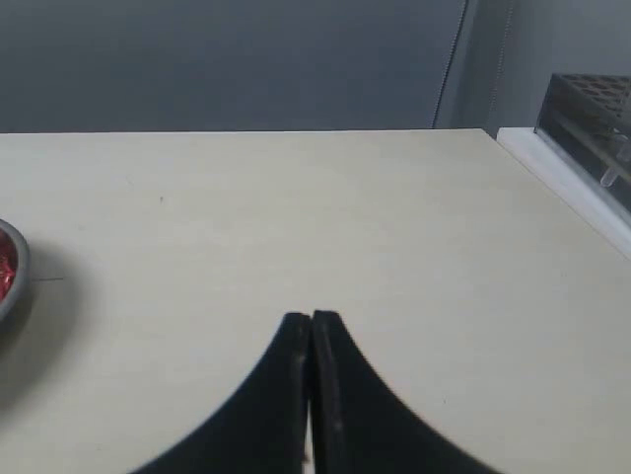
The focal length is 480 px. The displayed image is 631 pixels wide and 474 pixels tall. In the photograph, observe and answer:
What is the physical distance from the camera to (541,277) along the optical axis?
1.425 ft

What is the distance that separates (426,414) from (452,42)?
769mm

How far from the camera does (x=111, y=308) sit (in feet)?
1.242

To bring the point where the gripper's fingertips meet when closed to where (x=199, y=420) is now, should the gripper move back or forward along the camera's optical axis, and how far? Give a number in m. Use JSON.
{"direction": "forward", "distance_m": 0.183}

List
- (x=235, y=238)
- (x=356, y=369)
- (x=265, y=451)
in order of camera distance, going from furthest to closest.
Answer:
(x=235, y=238), (x=356, y=369), (x=265, y=451)

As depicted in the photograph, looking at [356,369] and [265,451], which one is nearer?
[265,451]

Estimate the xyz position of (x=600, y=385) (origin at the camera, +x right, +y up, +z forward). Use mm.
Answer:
(199, -117, 341)

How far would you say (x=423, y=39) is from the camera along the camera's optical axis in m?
0.890

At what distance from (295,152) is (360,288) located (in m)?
0.261

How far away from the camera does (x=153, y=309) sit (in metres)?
0.380

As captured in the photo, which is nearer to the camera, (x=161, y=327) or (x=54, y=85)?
(x=161, y=327)

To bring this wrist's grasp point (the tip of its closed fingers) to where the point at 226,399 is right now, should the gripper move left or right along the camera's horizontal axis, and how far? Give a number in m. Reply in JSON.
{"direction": "left", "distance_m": 0.056}

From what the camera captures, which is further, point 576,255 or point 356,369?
point 576,255

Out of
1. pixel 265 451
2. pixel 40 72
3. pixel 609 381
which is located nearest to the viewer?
pixel 265 451

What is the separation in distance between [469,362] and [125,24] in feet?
2.509

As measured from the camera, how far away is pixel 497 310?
0.397 m

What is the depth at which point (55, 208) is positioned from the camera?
0.487 metres

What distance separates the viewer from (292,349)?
0.095m

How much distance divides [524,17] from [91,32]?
2.342 ft

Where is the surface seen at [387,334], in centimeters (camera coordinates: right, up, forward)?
(5.6, -8.9, 36.9)

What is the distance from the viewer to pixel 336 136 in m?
0.666

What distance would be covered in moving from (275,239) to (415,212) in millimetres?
155

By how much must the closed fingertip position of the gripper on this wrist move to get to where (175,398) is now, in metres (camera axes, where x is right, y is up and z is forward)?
(-0.089, -0.085, 0.195)

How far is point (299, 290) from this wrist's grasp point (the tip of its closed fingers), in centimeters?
28.6

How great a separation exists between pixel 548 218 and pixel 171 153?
43.8 cm

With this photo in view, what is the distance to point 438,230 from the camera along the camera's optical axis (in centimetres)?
48.8

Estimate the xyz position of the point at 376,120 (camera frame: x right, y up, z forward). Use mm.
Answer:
(123, 189, 966)
